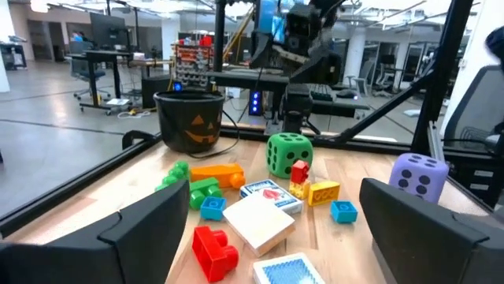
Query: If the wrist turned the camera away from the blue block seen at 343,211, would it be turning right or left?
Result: left
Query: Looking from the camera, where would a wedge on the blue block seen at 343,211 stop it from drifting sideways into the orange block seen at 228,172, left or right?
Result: left
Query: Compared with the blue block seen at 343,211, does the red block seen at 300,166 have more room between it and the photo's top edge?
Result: no
